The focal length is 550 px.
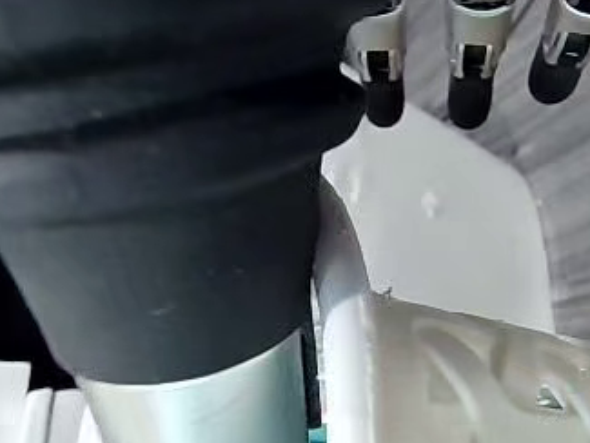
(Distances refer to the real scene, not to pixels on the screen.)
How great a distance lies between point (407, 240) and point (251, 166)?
0.591 m

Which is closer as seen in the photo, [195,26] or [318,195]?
[195,26]

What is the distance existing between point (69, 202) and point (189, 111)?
0.014m

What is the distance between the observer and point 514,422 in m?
0.085

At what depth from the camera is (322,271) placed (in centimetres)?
7.7

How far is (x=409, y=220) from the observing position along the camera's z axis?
645mm

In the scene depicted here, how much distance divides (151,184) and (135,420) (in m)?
0.033

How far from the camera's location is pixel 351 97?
0.061 metres

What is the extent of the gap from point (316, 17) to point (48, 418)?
1.457 feet

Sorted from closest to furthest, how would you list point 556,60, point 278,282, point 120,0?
point 120,0, point 278,282, point 556,60

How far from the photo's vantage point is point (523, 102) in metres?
0.876

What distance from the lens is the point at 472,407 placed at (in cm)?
8.1

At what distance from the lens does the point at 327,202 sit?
81 mm

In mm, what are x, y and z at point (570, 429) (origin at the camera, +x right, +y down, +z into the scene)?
(50, 38, 93)

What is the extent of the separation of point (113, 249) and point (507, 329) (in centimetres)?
7.2

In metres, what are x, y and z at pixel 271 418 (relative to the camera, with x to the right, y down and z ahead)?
(-0.003, 0.026, 0.072)

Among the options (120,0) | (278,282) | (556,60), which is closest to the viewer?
(120,0)

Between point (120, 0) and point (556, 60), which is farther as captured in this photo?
point (556, 60)

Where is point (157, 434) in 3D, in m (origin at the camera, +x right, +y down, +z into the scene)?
(-0.017, 0.026, 0.070)

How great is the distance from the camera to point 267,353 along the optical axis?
0.226 feet

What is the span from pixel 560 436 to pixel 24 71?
94 mm

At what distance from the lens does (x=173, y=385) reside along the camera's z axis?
6.7 cm
